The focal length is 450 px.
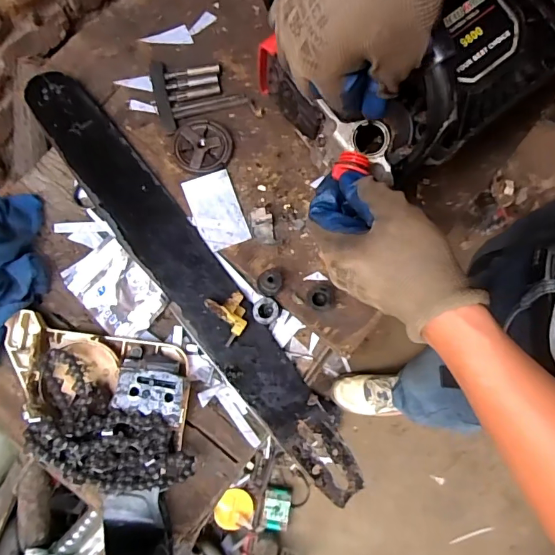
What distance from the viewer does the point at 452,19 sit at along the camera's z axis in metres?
0.318

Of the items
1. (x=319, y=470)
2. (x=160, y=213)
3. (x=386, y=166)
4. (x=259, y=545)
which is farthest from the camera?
(x=259, y=545)

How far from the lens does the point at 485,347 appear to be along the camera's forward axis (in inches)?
11.04

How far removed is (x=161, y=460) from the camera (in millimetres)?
387

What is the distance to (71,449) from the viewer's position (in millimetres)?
370

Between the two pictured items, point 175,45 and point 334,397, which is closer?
point 175,45

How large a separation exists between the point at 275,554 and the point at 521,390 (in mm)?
1023

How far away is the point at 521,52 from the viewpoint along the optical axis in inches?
12.65

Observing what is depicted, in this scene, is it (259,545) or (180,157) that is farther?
(259,545)

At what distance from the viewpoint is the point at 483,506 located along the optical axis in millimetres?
1158

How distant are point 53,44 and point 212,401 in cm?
61.1

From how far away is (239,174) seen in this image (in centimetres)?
48.9

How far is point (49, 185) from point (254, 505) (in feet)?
3.145

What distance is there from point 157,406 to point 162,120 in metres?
0.309

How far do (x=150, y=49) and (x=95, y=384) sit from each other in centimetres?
38.3

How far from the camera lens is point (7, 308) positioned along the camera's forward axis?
42.3 centimetres

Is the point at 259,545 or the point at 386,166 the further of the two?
the point at 259,545

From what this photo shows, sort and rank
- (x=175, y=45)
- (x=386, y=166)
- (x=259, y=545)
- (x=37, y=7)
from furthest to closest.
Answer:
(x=259, y=545) → (x=37, y=7) → (x=175, y=45) → (x=386, y=166)

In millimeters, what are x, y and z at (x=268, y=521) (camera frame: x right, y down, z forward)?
(-23, 611, 1120)

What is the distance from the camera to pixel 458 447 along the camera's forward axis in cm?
119.9

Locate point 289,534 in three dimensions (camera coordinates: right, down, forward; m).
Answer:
(0.029, 0.635, 1.107)

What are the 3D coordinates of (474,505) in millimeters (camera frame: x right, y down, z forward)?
(510, 592, 1162)

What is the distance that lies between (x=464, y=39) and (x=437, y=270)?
0.171m
